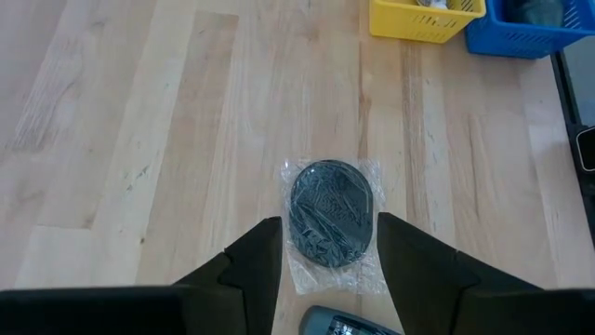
- The point at (494, 143) and the point at (343, 177): which is further from the camera?
- the point at (494, 143)
- Depth of the point at (390, 154) from the viewer? Roughly is fine.
- ~12 inches
- Which one is less deep in the scene, the point at (396, 95) or the point at (105, 179)?
- the point at (105, 179)
- Work out how far the point at (77, 194) is from the camera's viewpoint. Roughly is fine.
- ~10 inches
